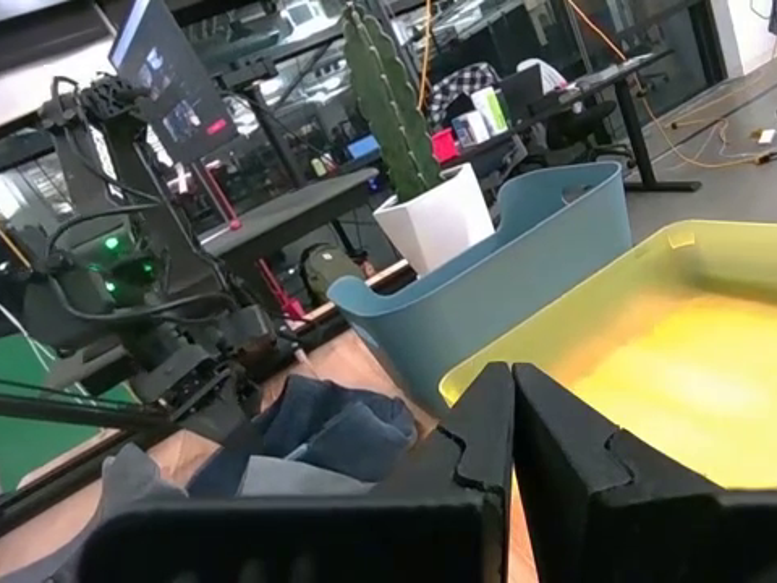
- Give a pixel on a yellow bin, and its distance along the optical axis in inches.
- column 750, row 350, 14.4 inches
